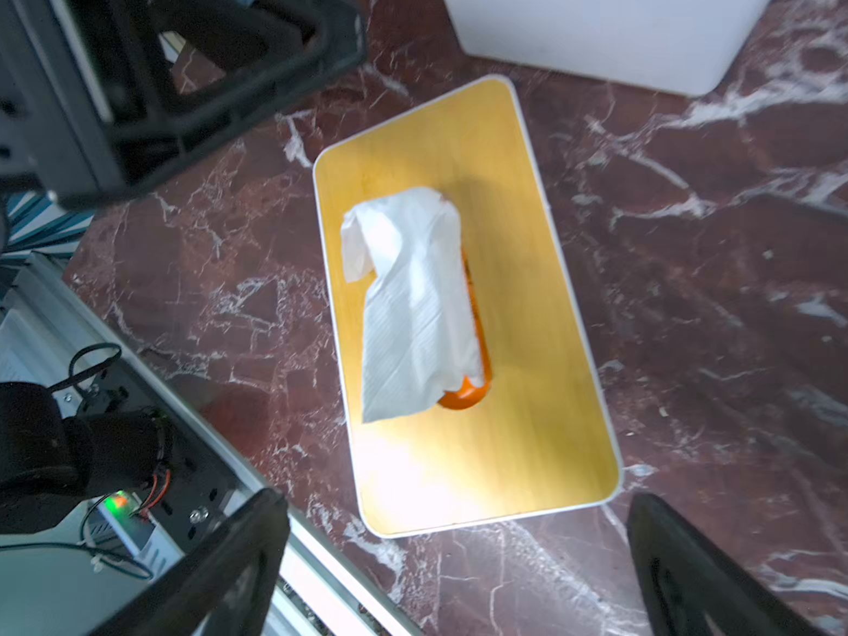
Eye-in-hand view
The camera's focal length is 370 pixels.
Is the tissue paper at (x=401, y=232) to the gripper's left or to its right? Left.
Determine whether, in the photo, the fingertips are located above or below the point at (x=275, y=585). Above.
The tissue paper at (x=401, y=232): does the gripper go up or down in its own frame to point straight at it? Up.
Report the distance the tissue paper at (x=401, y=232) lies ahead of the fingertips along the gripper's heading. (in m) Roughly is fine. 0.08 m.
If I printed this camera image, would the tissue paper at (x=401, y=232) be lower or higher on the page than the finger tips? Higher.
